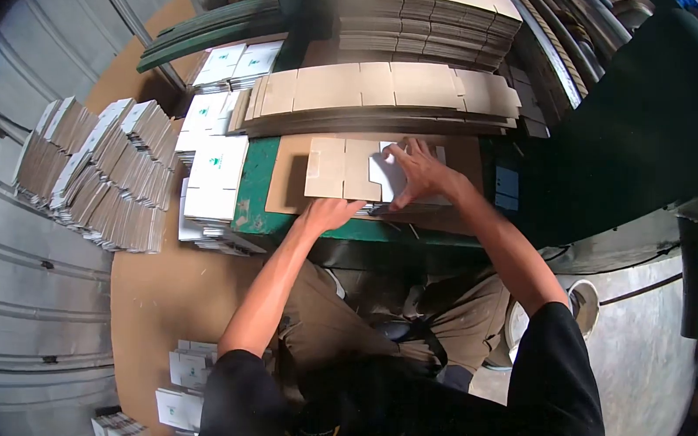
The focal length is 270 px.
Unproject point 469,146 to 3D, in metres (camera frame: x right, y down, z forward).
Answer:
(0.299, -0.183, 0.608)

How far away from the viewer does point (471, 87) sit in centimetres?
54.4

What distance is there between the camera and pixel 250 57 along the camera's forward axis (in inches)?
31.19

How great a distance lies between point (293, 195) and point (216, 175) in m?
0.22

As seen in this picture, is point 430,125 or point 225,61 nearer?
point 430,125

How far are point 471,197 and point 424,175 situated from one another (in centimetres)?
9.7

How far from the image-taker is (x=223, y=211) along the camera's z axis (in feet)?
1.96

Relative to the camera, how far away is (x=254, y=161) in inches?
25.68

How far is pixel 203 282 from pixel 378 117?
1093mm

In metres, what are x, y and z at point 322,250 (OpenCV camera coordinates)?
(-0.112, 0.141, 1.145)

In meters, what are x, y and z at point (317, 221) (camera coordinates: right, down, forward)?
(-0.056, 0.007, 0.485)

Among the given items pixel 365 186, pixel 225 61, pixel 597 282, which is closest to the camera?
pixel 365 186

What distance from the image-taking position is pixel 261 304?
1.239ft

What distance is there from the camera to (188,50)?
0.94m

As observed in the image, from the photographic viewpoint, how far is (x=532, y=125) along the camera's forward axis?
562 mm

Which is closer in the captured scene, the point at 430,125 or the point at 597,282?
the point at 430,125

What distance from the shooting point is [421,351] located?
54.5cm

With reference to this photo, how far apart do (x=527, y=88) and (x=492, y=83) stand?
0.511ft

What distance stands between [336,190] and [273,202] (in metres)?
0.17

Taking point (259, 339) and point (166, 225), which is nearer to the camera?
point (259, 339)

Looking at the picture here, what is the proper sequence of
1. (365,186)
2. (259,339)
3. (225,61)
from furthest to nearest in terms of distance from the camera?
(225,61)
(365,186)
(259,339)

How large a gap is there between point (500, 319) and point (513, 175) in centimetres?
37.8

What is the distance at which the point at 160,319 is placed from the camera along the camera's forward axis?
109.5 centimetres
